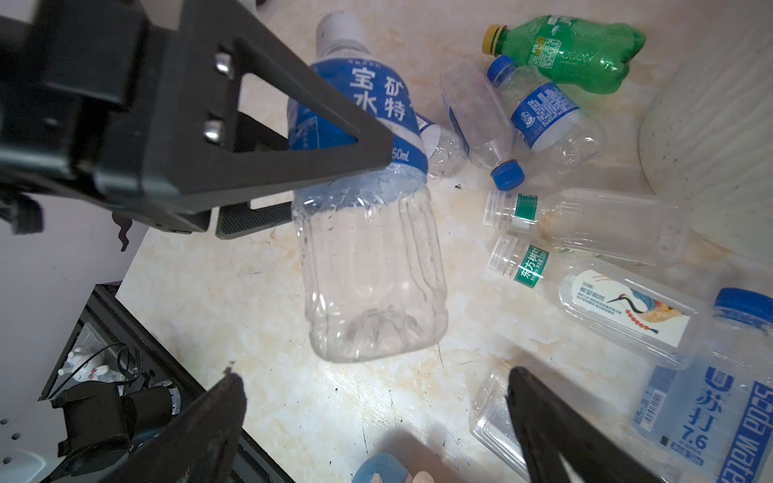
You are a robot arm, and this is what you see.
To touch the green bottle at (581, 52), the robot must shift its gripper 227mm to the right, 115mm up and 277mm forward.
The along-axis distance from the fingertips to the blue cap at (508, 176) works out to 231mm.
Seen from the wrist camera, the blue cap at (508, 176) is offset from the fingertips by 152mm to the right.
